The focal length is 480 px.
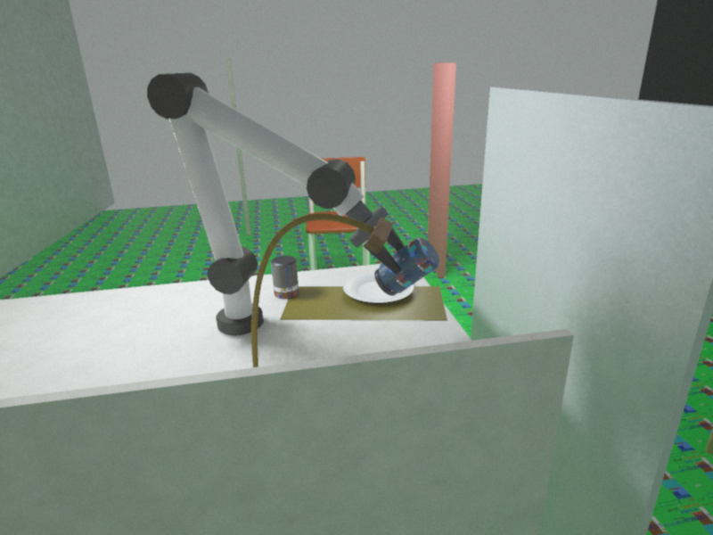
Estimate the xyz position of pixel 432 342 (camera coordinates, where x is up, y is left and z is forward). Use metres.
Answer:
(-0.181, -0.183, 1.152)

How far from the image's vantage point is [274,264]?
1.35 metres

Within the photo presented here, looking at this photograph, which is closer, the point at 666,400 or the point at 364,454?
the point at 364,454

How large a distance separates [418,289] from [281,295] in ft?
1.32

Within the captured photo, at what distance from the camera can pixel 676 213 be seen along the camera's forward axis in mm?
829

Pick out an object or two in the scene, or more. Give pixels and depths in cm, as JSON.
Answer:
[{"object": "jar", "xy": [410, 265], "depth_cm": 106.1}, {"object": "can", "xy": [284, 276], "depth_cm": 135.4}]

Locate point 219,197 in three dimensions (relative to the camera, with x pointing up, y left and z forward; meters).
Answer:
(0.162, 0.316, 1.110)

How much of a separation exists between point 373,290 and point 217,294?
0.46 m

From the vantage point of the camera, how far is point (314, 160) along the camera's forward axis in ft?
3.43

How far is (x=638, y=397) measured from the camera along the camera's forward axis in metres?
0.96

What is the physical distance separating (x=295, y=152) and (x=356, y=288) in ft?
1.69

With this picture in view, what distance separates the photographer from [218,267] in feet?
3.75

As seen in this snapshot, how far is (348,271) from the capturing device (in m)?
1.56

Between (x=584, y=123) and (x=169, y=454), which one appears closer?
(x=169, y=454)

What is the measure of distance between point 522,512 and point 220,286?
0.81m

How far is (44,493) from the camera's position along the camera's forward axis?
2.289 ft

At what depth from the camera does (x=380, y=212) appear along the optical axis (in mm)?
1112

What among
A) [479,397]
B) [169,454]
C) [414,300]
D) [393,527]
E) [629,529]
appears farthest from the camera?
[414,300]
